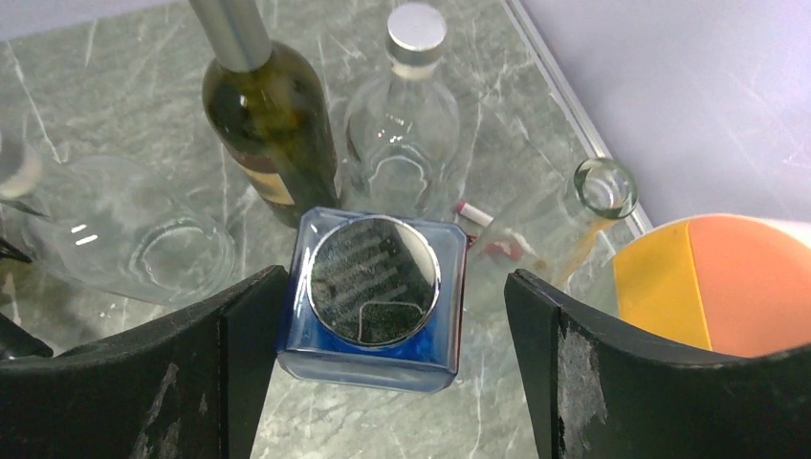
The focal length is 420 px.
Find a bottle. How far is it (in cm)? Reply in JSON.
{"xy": [263, 95], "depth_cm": 23.5}
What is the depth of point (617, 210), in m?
0.173
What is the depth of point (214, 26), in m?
0.193
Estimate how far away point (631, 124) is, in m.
0.479
